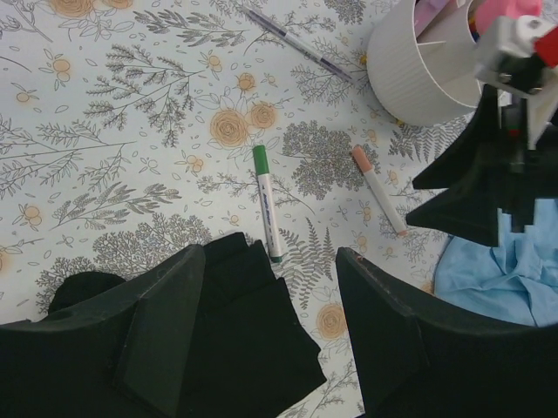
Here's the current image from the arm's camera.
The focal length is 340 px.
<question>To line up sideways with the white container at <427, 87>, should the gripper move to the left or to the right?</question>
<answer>right</answer>
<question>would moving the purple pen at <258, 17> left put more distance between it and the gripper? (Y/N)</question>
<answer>Y</answer>
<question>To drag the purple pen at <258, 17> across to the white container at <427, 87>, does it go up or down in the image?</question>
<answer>down</answer>
